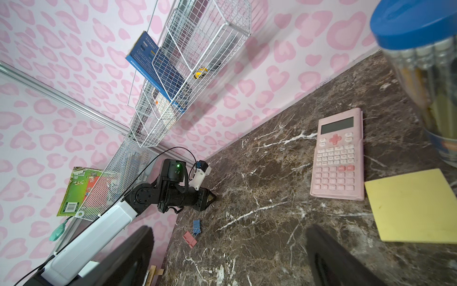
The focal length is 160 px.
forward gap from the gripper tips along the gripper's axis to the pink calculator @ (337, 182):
6 inches
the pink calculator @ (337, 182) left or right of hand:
right
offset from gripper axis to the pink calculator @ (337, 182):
right 7 inches, down 4 inches
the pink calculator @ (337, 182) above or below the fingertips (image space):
above
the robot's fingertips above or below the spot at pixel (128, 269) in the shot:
above
